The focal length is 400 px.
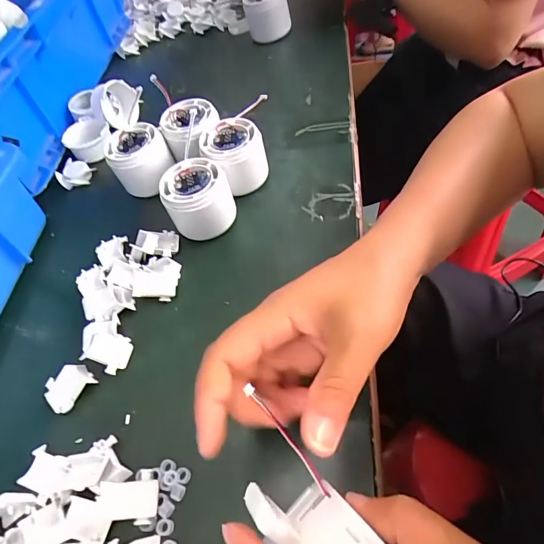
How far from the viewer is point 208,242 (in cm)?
37.1

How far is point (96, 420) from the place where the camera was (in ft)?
0.943

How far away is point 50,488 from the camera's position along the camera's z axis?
0.845 ft

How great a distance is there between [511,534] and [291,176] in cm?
34.3

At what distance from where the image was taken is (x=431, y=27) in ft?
2.177

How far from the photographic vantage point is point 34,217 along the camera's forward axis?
394 mm

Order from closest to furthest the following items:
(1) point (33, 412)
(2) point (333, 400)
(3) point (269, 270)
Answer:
(2) point (333, 400) < (1) point (33, 412) < (3) point (269, 270)

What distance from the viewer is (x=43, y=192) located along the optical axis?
1.393 feet

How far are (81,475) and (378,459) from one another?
0.187m

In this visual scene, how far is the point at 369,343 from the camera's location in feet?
0.638

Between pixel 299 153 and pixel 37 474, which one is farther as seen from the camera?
pixel 299 153

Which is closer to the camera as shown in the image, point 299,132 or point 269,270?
point 269,270

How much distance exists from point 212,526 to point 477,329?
346 mm

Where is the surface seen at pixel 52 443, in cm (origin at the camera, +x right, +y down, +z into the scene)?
(-15.2, 11.9, 28.0)

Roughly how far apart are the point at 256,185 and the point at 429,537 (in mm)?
302

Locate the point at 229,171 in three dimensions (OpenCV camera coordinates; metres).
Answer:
(-0.037, -0.089, 0.357)

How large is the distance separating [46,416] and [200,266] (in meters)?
0.162

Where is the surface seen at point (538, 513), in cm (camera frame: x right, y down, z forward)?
(19.2, 17.4, 29.1)

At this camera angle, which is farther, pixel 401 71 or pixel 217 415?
pixel 401 71

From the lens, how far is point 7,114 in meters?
0.395

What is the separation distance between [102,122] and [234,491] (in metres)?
0.416

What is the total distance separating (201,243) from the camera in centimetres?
37.0

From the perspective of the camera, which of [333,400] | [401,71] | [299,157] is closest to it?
[333,400]
